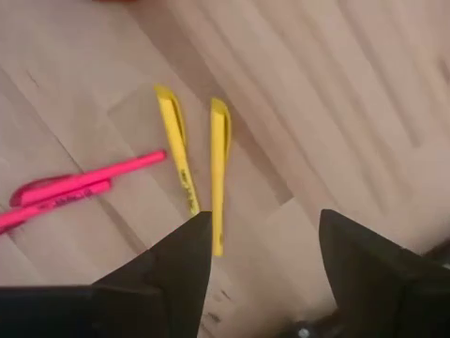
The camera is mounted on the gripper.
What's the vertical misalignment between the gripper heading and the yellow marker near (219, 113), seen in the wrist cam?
Measured in the wrist cam image, the yellow marker near (219, 113)'s vertical distance from the end effector's aim line is 1.2 centimeters up.

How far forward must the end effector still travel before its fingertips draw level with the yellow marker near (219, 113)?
The along-axis distance from the fingertips to the yellow marker near (219, 113) works out to 15.7 centimeters.

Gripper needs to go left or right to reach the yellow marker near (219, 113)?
Relative to the end effector, the yellow marker near (219, 113) falls on the left.

